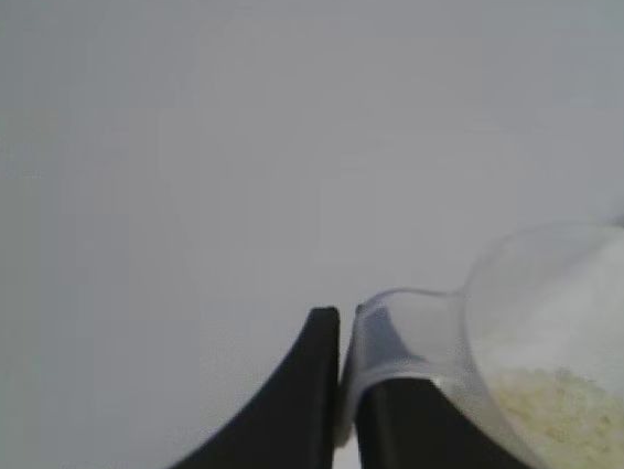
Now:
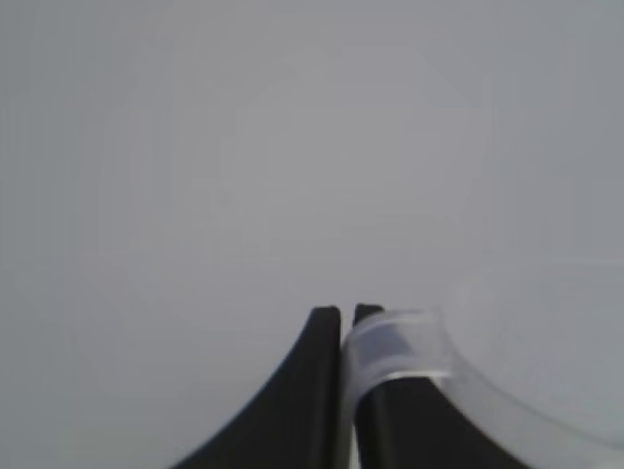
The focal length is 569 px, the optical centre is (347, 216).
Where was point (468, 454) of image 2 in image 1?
on the gripper
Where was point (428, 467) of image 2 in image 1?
on the gripper
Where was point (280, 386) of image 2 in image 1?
on the gripper
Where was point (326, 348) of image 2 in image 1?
on the gripper
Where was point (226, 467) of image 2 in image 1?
on the gripper
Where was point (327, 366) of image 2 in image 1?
on the gripper
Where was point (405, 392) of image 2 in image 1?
on the gripper
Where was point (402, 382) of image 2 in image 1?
on the gripper
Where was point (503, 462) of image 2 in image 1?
on the gripper
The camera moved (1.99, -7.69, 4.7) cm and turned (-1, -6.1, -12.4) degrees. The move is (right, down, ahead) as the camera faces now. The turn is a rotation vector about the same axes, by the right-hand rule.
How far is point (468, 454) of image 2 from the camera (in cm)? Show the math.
In image 1: it moves with the camera, so can't triangulate
Depth ≈ 6.9 cm
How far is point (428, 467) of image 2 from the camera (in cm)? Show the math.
In image 1: it moves with the camera, so can't triangulate
Depth ≈ 6.5 cm
